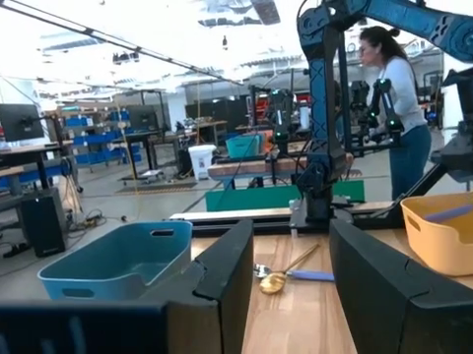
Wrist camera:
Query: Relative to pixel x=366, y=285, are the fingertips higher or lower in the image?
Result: Higher
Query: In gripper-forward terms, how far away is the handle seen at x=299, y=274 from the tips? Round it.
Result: 30 cm
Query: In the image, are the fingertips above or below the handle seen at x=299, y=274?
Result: Above
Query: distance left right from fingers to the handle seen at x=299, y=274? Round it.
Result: 4 cm to the right
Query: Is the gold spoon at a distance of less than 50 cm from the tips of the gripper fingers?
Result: Yes
